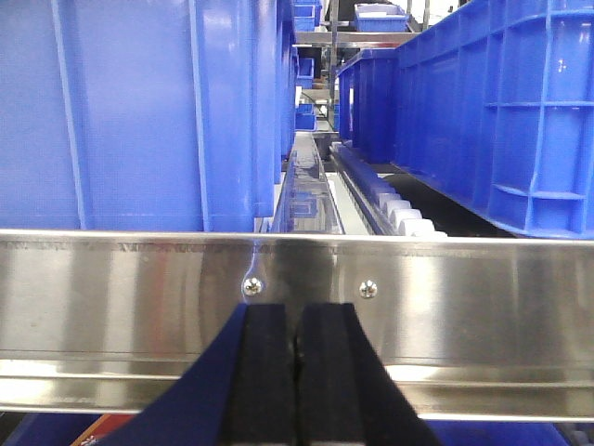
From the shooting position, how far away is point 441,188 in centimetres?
41.0

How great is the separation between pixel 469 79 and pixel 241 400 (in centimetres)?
31.1

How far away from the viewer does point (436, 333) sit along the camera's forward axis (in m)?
0.242

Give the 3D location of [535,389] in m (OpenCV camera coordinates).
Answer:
(0.134, 0.100, 0.244)

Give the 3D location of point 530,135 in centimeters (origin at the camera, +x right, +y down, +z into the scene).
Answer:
(14.5, -3.8, 26.9)

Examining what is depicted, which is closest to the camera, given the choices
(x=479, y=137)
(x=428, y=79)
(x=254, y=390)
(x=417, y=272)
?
(x=254, y=390)

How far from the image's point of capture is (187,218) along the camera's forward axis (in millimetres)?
254

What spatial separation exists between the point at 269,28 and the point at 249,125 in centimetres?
8.2

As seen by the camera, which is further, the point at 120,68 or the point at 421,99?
the point at 421,99

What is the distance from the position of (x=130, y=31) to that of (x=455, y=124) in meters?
0.255

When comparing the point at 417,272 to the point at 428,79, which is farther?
the point at 428,79

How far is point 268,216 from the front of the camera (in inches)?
10.72

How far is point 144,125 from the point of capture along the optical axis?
250 millimetres

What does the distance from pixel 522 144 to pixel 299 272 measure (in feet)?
0.502

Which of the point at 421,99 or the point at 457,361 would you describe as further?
the point at 421,99

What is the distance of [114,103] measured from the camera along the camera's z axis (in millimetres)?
247

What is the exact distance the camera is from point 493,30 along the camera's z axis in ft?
0.924

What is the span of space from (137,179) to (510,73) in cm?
22.4

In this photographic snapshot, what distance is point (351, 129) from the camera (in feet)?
2.830

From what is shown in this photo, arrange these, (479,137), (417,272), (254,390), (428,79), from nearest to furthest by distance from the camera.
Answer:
1. (254,390)
2. (417,272)
3. (479,137)
4. (428,79)

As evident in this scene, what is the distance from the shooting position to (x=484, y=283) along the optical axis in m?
0.241

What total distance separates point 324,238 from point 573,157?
15.0 cm

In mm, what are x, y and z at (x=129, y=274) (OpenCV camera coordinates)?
(-80, 39, 244)
